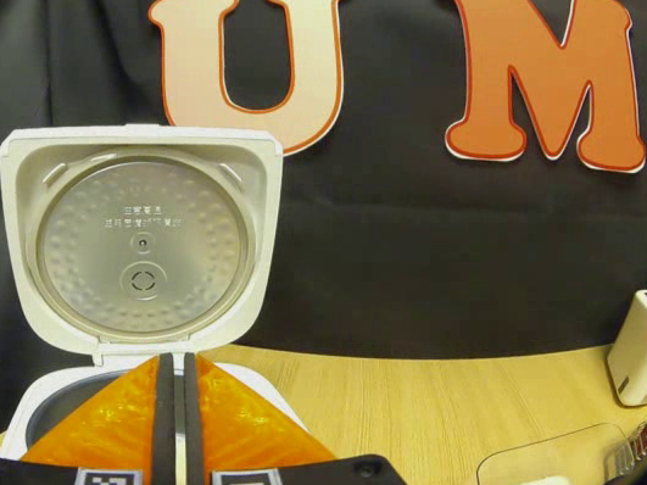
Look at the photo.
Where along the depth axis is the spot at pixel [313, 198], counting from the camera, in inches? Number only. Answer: 20.9
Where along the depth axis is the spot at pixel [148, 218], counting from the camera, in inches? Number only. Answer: 11.6
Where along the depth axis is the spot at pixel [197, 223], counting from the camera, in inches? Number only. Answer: 12.4
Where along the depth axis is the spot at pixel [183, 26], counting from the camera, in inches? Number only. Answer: 18.9
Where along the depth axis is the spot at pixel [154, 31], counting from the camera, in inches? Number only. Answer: 20.4
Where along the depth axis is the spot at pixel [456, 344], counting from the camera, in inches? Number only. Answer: 24.3
